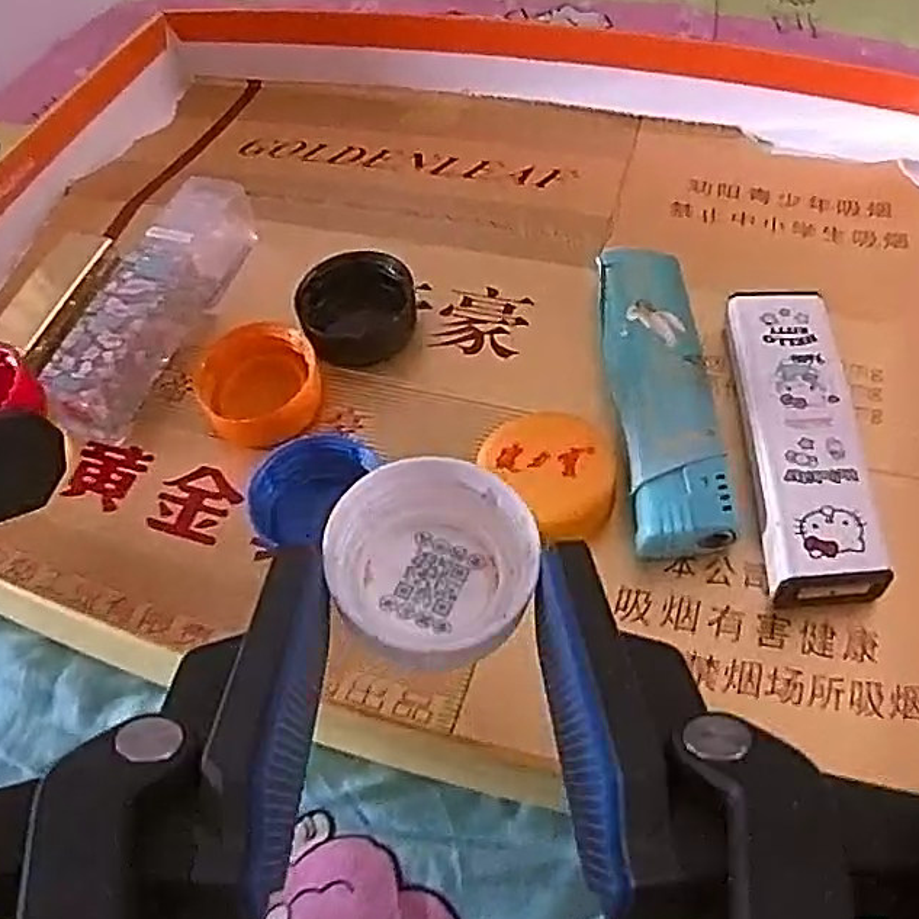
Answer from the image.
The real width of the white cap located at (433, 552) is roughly 3.1 cm.
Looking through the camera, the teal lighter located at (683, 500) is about 17.4 cm away.
